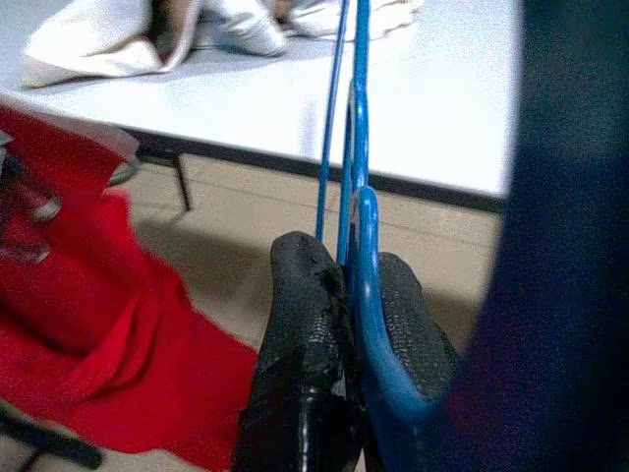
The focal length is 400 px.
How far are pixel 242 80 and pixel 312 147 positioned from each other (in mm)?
142

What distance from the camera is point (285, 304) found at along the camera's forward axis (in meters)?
0.070

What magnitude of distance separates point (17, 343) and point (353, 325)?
0.297 metres

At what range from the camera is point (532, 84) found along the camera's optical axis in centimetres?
6.2

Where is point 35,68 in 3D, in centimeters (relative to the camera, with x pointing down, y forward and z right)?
(-14.3, 34.7, -24.2)

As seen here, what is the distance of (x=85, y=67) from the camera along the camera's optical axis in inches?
14.17

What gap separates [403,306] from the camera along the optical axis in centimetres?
6.8

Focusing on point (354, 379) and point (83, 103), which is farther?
point (83, 103)

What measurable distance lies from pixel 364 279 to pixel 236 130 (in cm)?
24.2

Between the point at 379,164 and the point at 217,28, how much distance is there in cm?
26.1

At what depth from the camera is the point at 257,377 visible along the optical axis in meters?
0.062

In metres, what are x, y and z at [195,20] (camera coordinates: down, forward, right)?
(-0.209, 0.392, -0.117)

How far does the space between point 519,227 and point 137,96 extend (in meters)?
0.350

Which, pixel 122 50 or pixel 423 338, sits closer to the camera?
pixel 423 338

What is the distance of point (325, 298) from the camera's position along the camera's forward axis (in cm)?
7.0

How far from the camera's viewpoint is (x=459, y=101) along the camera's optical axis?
0.321 m

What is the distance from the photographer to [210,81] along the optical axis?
36.2 cm

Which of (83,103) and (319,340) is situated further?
(83,103)

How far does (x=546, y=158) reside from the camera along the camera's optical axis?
59 mm

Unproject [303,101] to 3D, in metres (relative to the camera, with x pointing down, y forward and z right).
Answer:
(-0.106, 0.323, -0.008)
